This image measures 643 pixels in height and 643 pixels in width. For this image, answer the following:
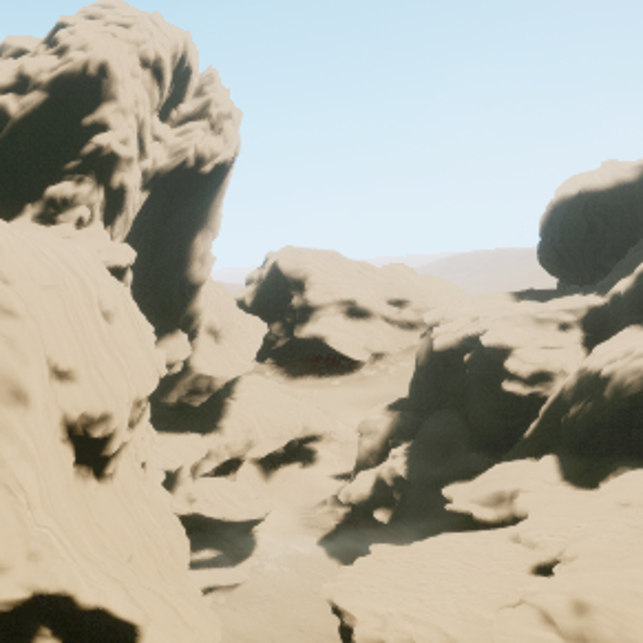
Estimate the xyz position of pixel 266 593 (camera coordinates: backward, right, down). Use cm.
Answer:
(-5822, -482, 2315)

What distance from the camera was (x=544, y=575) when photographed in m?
36.7

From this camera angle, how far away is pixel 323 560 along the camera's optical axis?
62217mm

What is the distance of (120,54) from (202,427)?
39014 mm

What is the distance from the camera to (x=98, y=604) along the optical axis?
78.2 feet

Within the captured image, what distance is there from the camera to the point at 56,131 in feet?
160

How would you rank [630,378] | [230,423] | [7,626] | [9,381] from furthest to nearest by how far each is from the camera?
[230,423], [630,378], [9,381], [7,626]

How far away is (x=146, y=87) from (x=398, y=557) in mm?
40397

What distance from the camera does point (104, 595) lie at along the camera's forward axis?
23.8 meters

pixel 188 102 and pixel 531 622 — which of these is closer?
pixel 531 622

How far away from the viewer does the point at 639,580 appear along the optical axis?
2969 cm

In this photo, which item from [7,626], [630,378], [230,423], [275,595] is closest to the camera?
[7,626]

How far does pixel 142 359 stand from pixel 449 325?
44020 millimetres

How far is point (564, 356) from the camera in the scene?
203 feet

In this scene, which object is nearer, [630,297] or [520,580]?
[520,580]

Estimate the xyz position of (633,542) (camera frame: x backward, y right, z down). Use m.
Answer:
(-35.08, 13.95, 10.40)

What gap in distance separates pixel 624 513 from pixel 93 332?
29.6 meters

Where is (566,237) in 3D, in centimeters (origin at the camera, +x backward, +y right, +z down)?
(-8499, 2565, -858)

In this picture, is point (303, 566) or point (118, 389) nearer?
point (118, 389)

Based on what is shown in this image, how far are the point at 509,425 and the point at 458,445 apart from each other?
4718 millimetres

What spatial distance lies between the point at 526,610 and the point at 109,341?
2337 centimetres

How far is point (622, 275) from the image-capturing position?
68.8 meters
